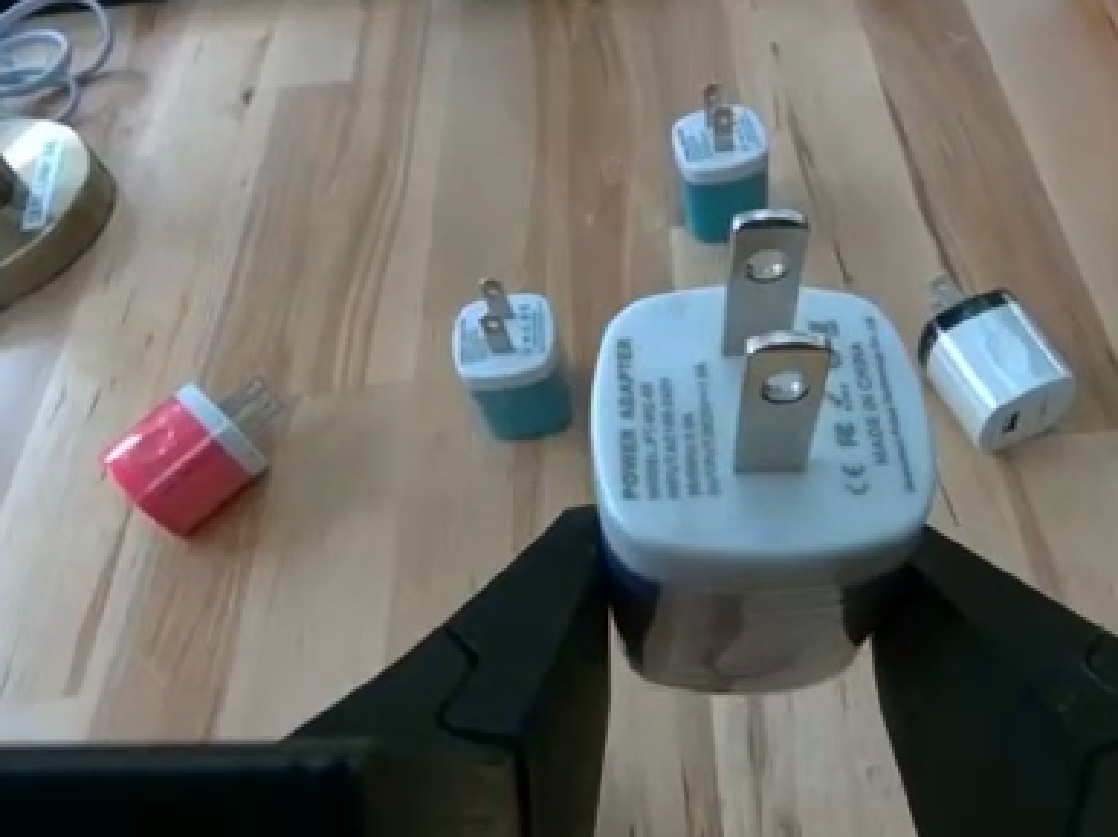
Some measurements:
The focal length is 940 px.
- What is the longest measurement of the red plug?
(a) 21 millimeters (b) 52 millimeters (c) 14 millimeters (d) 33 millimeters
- b
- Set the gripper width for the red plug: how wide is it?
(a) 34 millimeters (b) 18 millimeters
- a
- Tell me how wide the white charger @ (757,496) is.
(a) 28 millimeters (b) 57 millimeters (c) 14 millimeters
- a
